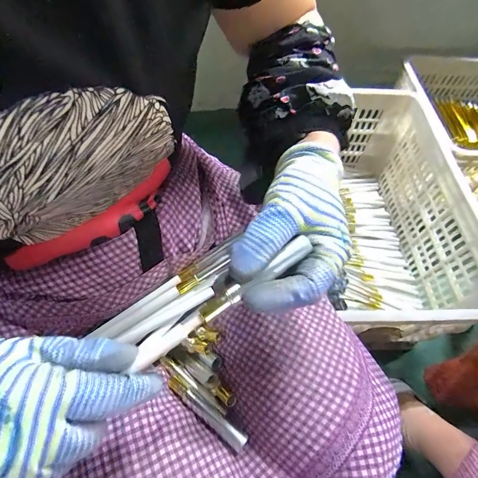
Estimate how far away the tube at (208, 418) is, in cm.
27.5
